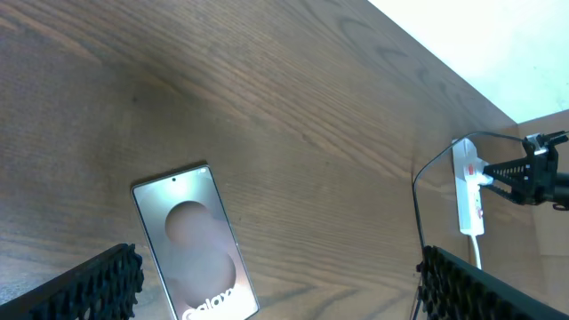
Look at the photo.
Tell me the distance from the viewpoint to point (116, 64). 11.0 inches
I want the one farther from the camera, point (76, 232) or point (329, 146). point (329, 146)
Quick one: point (91, 117) or point (522, 91), which is farther out from the camera? point (522, 91)
please estimate depth for point (107, 92) 10.6 inches
How far is point (116, 64) located from point (379, 263)? 16.5 inches
What is the depth value of point (379, 263)? 16.9 inches
